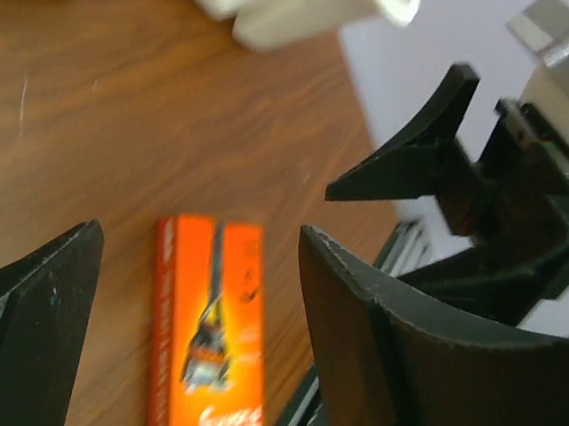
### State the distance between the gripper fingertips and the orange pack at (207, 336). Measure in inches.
About 8.7 inches from the orange pack at (207, 336).

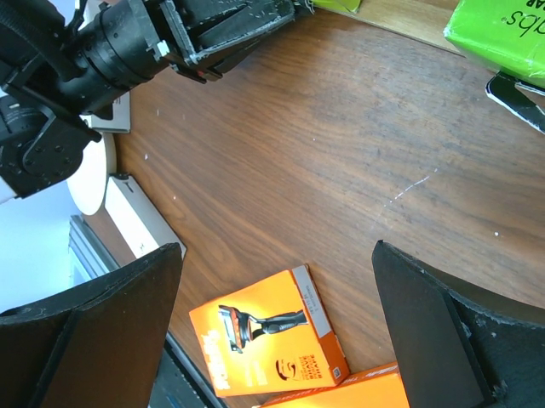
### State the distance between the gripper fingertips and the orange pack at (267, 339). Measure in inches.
About 7.5 inches from the orange pack at (267, 339).

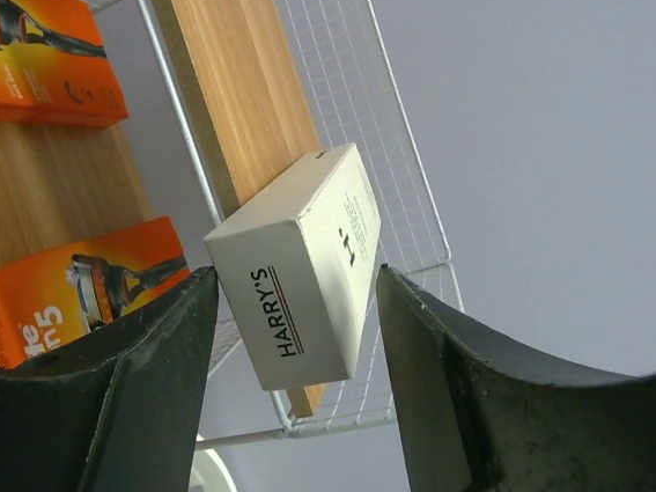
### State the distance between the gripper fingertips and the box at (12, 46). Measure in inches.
About 10.0 inches from the box at (12, 46).

